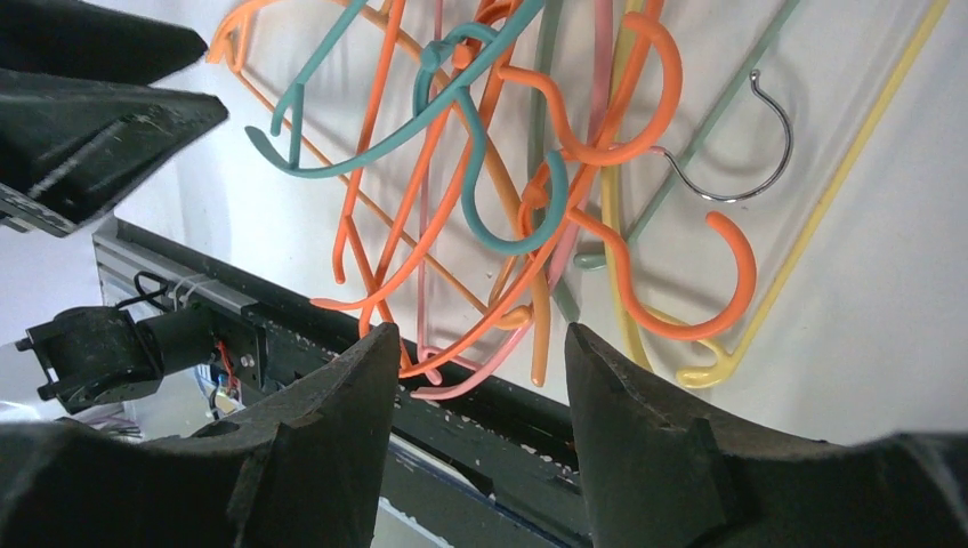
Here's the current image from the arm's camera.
> Is the gap between the fingertips and the metal hook located at (757,191) smaller than 7cm? Reply YES or NO.
NO
